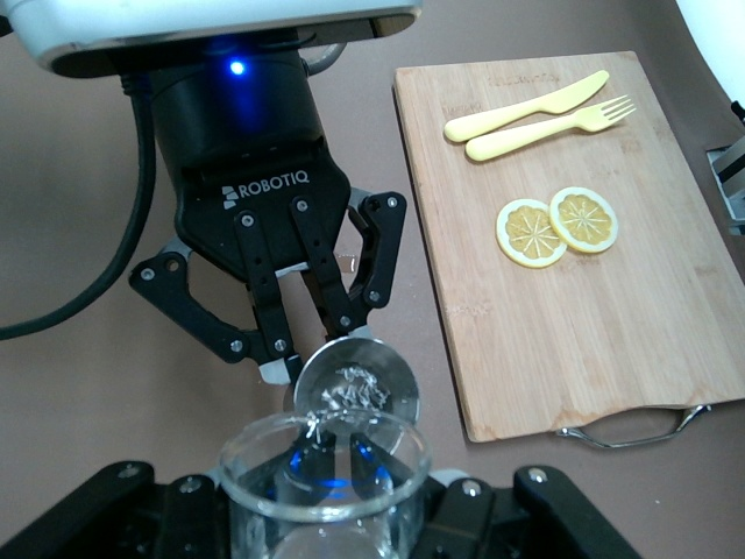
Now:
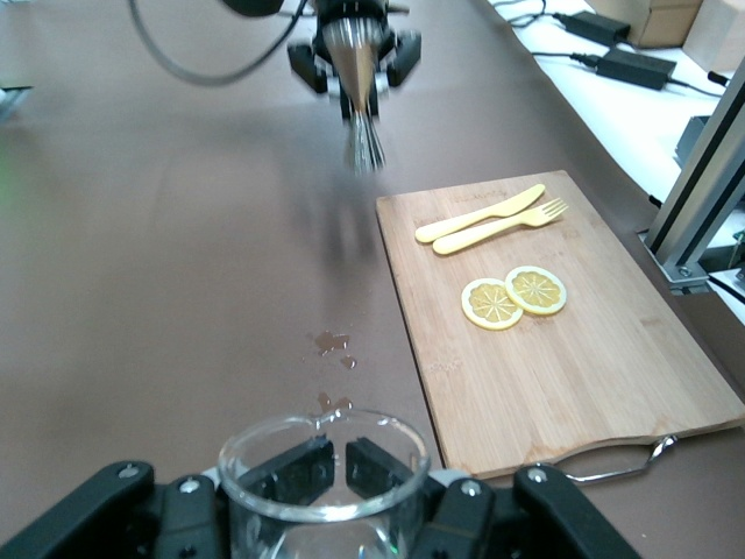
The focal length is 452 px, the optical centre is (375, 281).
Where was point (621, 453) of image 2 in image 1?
[649, 417]
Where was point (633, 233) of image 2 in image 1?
[702, 151]
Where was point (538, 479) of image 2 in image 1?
on the gripper
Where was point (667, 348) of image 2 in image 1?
[718, 305]
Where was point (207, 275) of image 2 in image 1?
hidden
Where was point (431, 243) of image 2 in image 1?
[463, 144]
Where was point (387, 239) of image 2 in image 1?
[407, 131]
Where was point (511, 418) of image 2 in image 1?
[542, 377]
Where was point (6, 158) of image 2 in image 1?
out of view
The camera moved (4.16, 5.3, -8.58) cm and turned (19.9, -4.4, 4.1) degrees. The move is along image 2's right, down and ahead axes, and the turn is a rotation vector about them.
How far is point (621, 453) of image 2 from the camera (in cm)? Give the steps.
In image 1: (649, 417)
Lens distortion: small
Corrected for the turn = (649, 417) rotated by (-19.9, 4.4, -4.1) degrees = (777, 604)
Shift in x = 777 - 621 = 156 px
Pixels from centre = 777 - 375 = 402 px
Depth = (focal length * move right - pixels from centre * move ahead) / shift = (452 * 4.16 - 402 * (-8.58)) / 156 = (1880.32 - (-3449.16)) / 156 = 5329.48 / 156 = 34.2 cm
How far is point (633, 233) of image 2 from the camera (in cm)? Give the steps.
In image 1: (702, 151)
Lens distortion: small
Corrected for the turn = (702, 151) rotated by (-19.9, 4.4, -4.1) degrees = (736, 284)
Shift in x = 736 - 633 = 103 px
Pixels from centre = 736 - 375 = 361 px
Depth = (focal length * move right - pixels from centre * move ahead) / shift = (452 * 4.16 - 361 * (-8.58)) / 103 = (1880.32 - (-3097.38)) / 103 = 4977.7 / 103 = 48.3 cm
